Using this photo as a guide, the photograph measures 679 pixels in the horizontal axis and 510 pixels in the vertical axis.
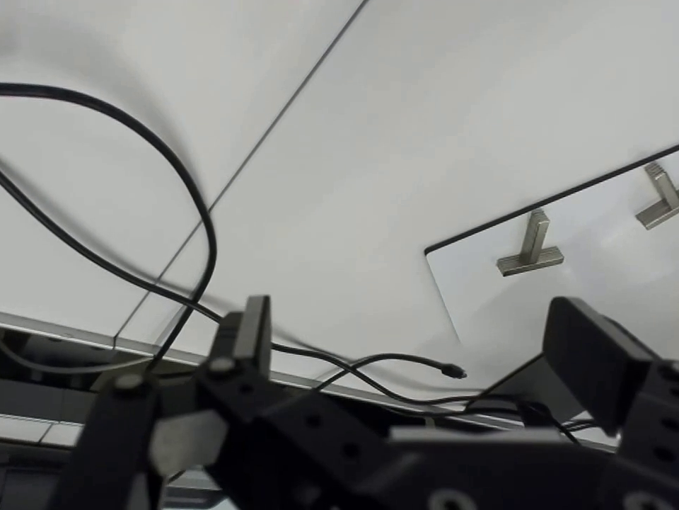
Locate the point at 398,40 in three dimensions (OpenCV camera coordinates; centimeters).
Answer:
(3.7, -13.5, 33.0)

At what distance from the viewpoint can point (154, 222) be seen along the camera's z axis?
0.40m

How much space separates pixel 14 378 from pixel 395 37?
21.35 inches

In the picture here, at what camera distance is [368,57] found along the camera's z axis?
33.4cm

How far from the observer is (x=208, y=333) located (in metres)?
0.52

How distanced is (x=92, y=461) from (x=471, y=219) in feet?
1.40

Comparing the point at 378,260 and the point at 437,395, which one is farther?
the point at 437,395

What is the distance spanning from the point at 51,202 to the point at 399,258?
0.974 feet

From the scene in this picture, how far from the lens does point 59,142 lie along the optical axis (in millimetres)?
330

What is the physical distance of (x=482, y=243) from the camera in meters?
0.50

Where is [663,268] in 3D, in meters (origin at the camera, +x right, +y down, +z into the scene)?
(0.360, 0.015, 0.599)

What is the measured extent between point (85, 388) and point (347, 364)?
31.4cm

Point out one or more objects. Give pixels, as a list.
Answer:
- overlapping cables (21, 90)

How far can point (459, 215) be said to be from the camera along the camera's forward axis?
1.534ft

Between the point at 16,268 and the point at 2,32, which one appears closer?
the point at 2,32

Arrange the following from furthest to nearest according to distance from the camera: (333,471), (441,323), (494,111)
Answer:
(441,323) > (494,111) > (333,471)

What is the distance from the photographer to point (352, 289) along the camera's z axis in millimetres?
513

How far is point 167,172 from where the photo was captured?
14.38 inches
